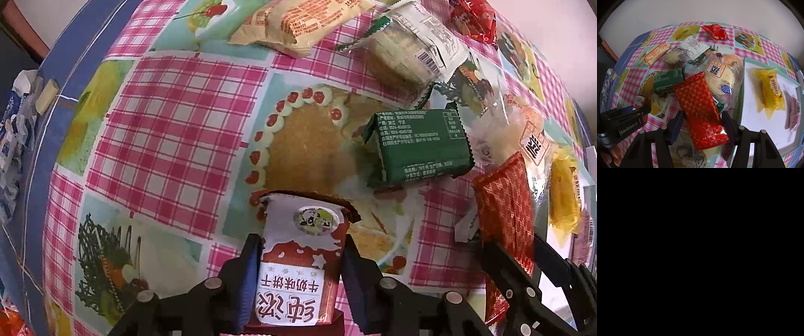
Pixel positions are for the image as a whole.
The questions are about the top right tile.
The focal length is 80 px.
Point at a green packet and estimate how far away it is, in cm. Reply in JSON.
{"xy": [668, 81], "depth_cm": 14.9}
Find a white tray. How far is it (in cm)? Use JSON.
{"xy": [752, 116], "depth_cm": 13.3}
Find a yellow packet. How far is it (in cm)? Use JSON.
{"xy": [770, 89], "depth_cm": 11.0}
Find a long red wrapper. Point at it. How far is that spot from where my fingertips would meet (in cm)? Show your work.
Where the fingertips would meet: at (702, 112), depth ≈ 12.9 cm
Long red wrapper: at (700, 109), depth ≈ 11.2 cm
Forward = object depth - fingertip depth = 11.2 - 12.9 = -1.7 cm
Right of the fingertips ≈ -0.3 cm
Down from the fingertips ≈ -0.9 cm
Distance = sqrt(forward^2 + right^2 + down^2) = sqrt((-1.7)^2 + (-0.3)^2 + (-0.9)^2) = 1.9 cm
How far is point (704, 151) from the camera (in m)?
0.120
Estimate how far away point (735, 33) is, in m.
0.224
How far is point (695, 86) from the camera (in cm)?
12.0
